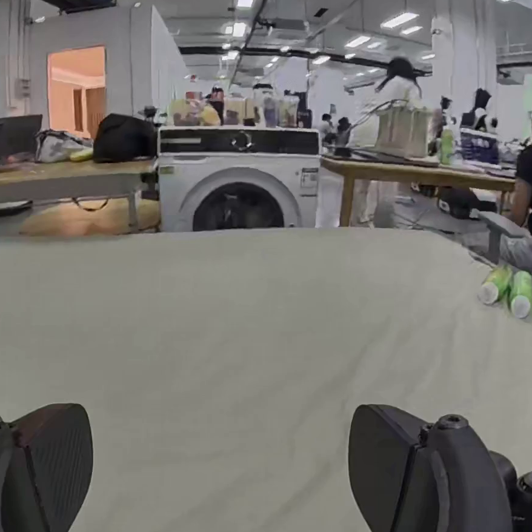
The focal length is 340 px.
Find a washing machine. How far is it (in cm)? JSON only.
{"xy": [221, 177], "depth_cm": 120.3}
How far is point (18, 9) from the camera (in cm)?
435.3
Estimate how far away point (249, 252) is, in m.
0.78
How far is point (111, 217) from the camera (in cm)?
152.5
